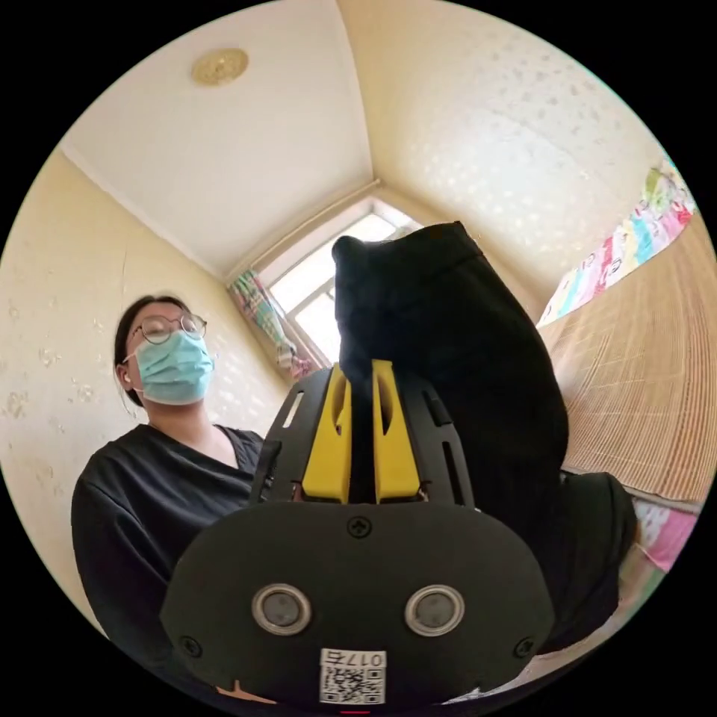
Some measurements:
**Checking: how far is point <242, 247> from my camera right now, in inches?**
81.0 inches, roughly.

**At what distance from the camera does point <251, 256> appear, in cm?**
219.0 centimetres, roughly.

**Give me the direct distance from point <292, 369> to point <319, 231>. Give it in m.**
Roughly 1.725 metres in a straight line.

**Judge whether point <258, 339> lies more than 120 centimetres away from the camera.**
Yes.

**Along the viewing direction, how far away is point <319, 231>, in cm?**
Somewhere near 221.0 centimetres.

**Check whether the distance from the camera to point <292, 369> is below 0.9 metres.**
No.

